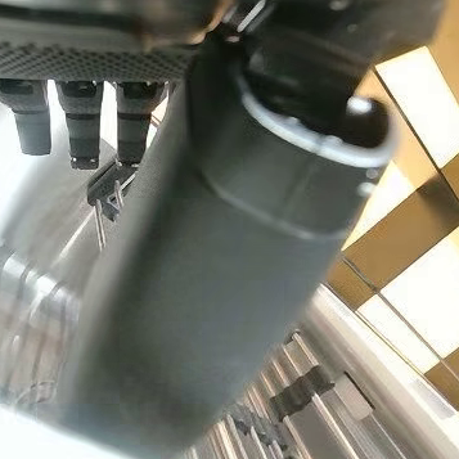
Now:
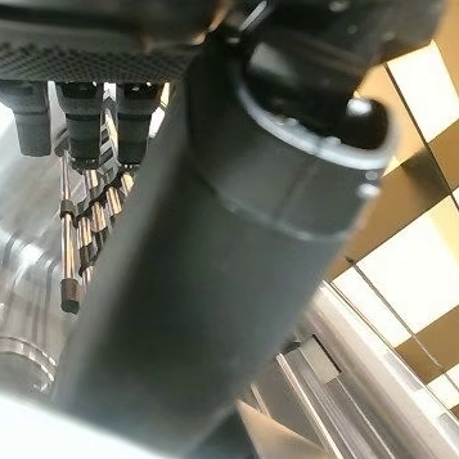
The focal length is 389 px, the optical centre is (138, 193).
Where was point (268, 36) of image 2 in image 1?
on the gripper
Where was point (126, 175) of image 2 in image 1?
hidden
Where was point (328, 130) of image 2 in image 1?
on the gripper
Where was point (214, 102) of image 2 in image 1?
on the gripper
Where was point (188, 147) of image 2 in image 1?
on the gripper
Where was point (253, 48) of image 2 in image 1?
on the gripper
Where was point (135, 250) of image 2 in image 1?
on the gripper
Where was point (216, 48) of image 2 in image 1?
on the gripper
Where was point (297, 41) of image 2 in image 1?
on the gripper
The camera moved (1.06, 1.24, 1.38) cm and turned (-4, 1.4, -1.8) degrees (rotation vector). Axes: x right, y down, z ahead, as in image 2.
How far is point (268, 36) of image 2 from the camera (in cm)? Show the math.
In image 1: it moves with the camera, so can't triangulate
Estimated depth ≈ 5.5 cm
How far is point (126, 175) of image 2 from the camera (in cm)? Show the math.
In image 1: hidden, so can't triangulate
Estimated depth ≈ 23.0 cm
